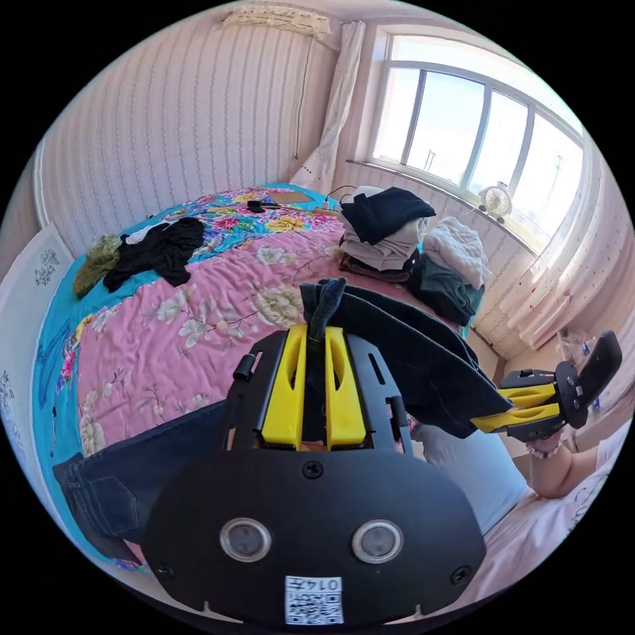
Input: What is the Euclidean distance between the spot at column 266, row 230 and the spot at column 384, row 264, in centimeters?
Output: 71.8 cm
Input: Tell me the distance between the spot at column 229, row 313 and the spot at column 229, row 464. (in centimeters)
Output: 63.3 cm
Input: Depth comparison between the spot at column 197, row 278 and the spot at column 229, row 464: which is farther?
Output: The spot at column 197, row 278
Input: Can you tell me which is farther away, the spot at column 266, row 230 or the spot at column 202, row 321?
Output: The spot at column 266, row 230
